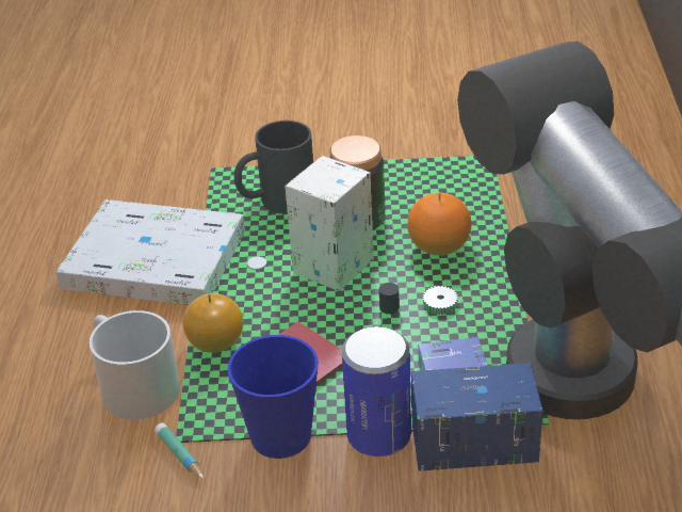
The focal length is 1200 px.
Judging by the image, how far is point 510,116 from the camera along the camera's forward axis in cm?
110.5

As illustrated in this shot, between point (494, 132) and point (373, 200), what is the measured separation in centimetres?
34.9

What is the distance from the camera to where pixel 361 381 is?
1138 millimetres

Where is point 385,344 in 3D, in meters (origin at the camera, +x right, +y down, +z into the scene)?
(0.043, 0.085, 1.154)

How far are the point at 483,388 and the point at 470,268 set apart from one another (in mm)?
291

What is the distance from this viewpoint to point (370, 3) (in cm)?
201.6

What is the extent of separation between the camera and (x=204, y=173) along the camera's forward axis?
1630 millimetres

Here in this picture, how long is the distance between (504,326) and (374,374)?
270 mm

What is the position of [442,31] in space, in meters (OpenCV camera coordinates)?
(0.164, -0.362, 1.925)

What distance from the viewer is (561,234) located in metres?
1.132

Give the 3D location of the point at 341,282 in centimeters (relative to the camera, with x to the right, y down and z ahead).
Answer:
(0.1, 3.1, 140.8)

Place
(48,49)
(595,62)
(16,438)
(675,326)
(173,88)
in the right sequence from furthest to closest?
(48,49) → (173,88) → (16,438) → (595,62) → (675,326)

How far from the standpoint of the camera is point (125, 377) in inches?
48.35

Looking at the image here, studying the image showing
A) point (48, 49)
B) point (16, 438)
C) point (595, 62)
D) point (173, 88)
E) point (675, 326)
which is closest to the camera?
point (675, 326)

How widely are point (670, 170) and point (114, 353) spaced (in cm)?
77.3

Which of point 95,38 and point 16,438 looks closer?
point 16,438

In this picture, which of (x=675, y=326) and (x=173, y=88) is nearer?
(x=675, y=326)

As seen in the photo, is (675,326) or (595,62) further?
(595,62)

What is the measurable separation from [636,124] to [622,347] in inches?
20.38

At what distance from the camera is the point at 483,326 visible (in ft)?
4.430

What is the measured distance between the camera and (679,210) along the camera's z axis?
1072 mm

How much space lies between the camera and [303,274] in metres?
1.435

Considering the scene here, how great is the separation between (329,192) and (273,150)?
6.41 inches
